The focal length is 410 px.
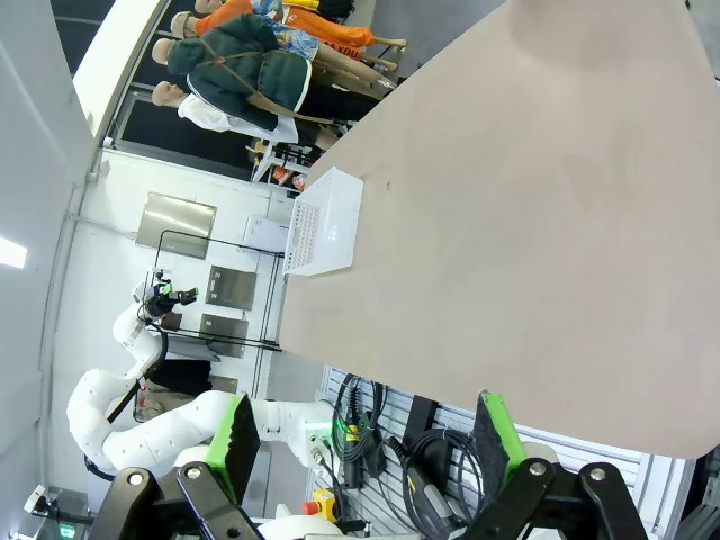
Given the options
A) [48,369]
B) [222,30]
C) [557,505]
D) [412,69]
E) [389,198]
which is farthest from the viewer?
[48,369]

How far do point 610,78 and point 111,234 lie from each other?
4480 mm

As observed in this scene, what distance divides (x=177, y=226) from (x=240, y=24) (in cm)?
266.6

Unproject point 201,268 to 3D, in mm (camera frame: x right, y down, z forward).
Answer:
(-1702, -179, 4144)

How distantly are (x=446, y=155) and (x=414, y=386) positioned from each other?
1.139ft

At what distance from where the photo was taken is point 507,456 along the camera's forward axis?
9.7cm

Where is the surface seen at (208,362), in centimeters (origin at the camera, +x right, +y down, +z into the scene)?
(-160.2, 81.6, 404.2)

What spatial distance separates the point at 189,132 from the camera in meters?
4.153

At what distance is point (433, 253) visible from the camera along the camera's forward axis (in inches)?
22.99

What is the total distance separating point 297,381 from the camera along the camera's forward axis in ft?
11.649

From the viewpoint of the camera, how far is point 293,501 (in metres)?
3.244

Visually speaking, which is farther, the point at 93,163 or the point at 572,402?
the point at 93,163

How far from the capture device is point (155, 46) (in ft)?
5.929

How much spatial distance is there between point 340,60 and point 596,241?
2.470m

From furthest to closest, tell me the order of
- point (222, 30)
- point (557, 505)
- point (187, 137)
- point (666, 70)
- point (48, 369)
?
1. point (187, 137)
2. point (48, 369)
3. point (222, 30)
4. point (666, 70)
5. point (557, 505)

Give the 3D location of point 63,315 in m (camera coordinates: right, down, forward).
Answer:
(-3.109, 0.318, 3.466)

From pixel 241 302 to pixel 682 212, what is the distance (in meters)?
4.325

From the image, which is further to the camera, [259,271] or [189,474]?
[259,271]

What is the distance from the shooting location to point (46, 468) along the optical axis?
3.122 metres

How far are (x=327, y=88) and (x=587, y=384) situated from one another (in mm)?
2254

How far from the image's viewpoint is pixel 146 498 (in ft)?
0.266

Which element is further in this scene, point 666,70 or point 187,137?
point 187,137

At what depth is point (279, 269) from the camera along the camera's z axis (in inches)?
176.65
